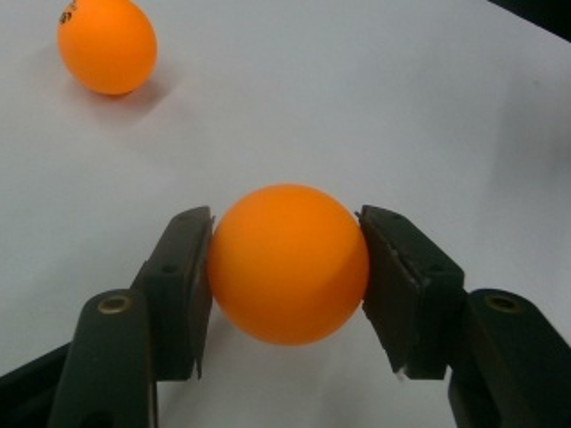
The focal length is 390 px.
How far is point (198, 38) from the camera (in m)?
0.21
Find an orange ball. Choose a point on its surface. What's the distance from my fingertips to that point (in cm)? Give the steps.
Where the fingertips would meet: at (281, 239), depth ≈ 11.4 cm
Orange ball: at (104, 31), depth ≈ 14.9 cm
Ahead = object depth - fingertip depth = 14.9 - 11.4 = 3.5 cm
Right of the fingertips ≈ -6.5 cm
Down from the fingertips ≈ -7.8 cm
Distance = √(ahead² + right² + down²) = √(3.5² + (-6.5)² + (-7.8)²) = 10.7 cm
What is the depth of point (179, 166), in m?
0.17
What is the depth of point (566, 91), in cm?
27.0
